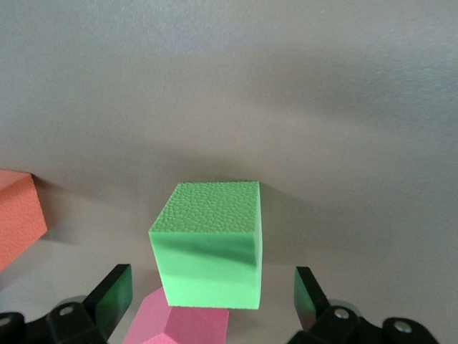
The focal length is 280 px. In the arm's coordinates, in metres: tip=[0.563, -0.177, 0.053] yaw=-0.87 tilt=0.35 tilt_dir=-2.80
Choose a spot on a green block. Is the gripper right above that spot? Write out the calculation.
Green block: at (205, 234)
Where the gripper would land: (213, 280)
Error right in the image ~ -0.002 m
Error up in the image ~ 0.035 m
Image right, in the arm's axes = (cos(yaw), sin(yaw)) = (cos(-0.87), sin(-0.87)) = (0.645, -0.764)
Image up, in the arm's axes = (-sin(yaw), cos(yaw)) = (0.764, 0.645)
Move = error right * image right + error up * image up = -0.002 * (0.645, -0.764) + 0.035 * (0.764, 0.645) = (0.025, 0.024) m
Goal = tip + move = (0.563, -0.177) + (0.025, 0.024) = (0.588, -0.153) m
Length of the move = sqrt(0.025**2 + 0.024**2) = 0.035 m
Lined up (within 0.02 m)? 0.035 >= 0.02, so no
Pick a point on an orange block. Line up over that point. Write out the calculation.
Orange block: at (23, 225)
Where the gripper would land: (213, 280)
Error right in the image ~ -0.164 m
Error up in the image ~ 0.000 m
Image right, in the arm's axes = (cos(yaw), sin(yaw)) = (cos(-0.87), sin(-0.87)) = (0.645, -0.764)
Image up, in the arm's axes = (-sin(yaw), cos(yaw)) = (0.764, 0.645)
Move = error right * image right + error up * image up = -0.164 * (0.645, -0.764) + 0.000 * (0.764, 0.645) = (-0.106, 0.125) m
Goal = tip + move = (0.563, -0.177) + (-0.106, 0.125) = (0.457, -0.052) m
Length of the move = sqrt((-0.106)**2 + 0.125**2) = 0.164 m
Lined up before the move (within 0.02 m)? 0.164 >= 0.02, so no
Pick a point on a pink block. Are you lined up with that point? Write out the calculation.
Pink block: at (159, 322)
Where the gripper would land: (213, 280)
Error right in the image ~ -0.048 m
Error up in the image ~ -0.066 m
Image right, in the arm's axes = (cos(yaw), sin(yaw)) = (cos(-0.87), sin(-0.87)) = (0.645, -0.764)
Image up, in the arm's axes = (-sin(yaw), cos(yaw)) = (0.764, 0.645)
Move = error right * image right + error up * image up = -0.048 * (0.645, -0.764) + (-0.066) * (0.764, 0.645) = (-0.081, -0.006) m
Goal = tip + move = (0.563, -0.177) + (-0.081, -0.006) = (0.482, -0.183) m
Length of the move = sqrt((-0.081)**2 + (-0.006)**2) = 0.081 m
Lined up (within 0.02 m)? 0.081 >= 0.02, so no
